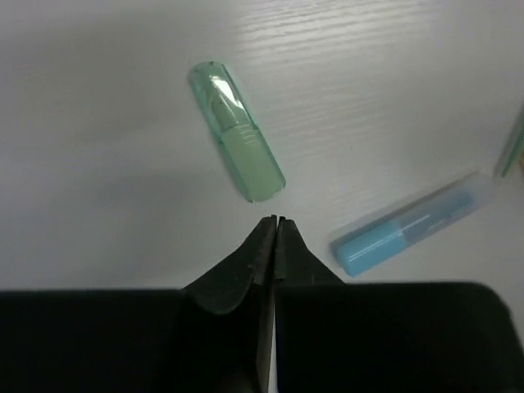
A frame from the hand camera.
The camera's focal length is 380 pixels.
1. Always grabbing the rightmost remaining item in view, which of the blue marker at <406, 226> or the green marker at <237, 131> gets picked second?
the green marker
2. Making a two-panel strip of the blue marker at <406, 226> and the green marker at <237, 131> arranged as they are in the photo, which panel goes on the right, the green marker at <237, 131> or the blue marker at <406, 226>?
the blue marker
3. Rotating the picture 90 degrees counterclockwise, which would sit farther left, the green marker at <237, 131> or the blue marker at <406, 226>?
the green marker
